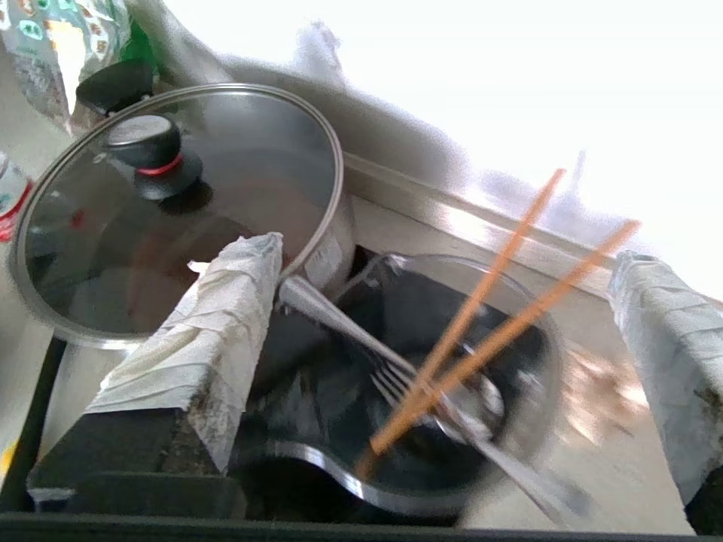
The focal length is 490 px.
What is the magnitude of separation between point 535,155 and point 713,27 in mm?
143

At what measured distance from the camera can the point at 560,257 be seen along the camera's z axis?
42.8cm

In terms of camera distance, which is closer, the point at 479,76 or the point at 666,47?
the point at 666,47

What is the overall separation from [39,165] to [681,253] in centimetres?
72.0

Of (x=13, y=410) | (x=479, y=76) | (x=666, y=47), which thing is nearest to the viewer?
(x=666, y=47)

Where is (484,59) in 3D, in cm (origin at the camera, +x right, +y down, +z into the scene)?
(8.9, -15.1, 34.6)

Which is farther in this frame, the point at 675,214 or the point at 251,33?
the point at 251,33

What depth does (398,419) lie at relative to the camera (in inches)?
14.36

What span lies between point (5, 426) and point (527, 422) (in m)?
0.452

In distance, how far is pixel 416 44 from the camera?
0.372 m

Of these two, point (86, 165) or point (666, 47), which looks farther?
point (86, 165)

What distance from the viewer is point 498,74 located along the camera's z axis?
0.347 metres

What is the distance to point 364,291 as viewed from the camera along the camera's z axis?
437 millimetres

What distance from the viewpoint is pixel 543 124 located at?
353 millimetres

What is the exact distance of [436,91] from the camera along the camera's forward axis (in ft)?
1.282

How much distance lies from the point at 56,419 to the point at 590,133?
500 mm

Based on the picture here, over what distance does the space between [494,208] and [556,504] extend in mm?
251

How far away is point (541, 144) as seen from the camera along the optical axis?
0.366 metres

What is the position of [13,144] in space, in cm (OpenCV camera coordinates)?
(-45.3, -16.6, 67.9)

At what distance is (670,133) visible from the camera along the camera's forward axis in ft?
0.987

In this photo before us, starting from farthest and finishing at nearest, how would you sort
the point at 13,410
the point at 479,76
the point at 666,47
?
the point at 13,410, the point at 479,76, the point at 666,47

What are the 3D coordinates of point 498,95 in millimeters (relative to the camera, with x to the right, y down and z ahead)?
(103, -130, 360)

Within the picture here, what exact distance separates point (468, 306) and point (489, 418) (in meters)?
0.104
